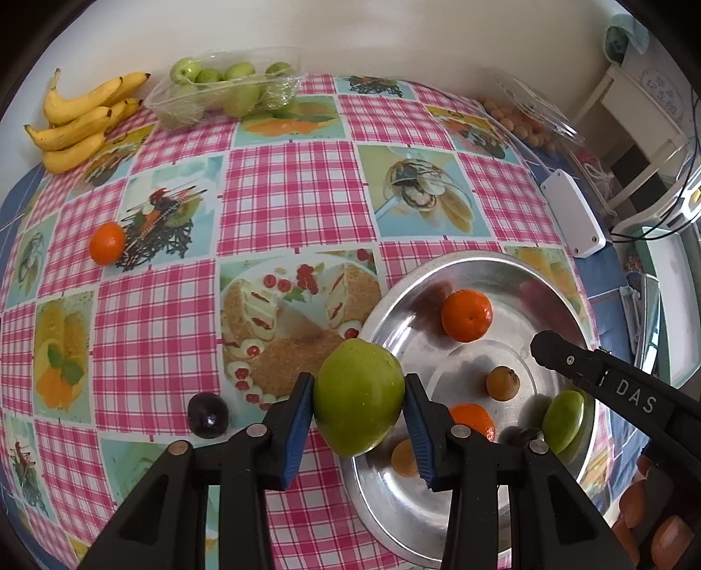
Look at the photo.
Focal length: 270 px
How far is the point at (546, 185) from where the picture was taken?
26.8cm
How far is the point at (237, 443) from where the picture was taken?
6.5cm
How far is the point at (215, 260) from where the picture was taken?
17.6cm
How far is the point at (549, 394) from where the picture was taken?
18.6cm
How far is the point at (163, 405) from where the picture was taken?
14.0cm
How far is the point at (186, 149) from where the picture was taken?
20.4cm
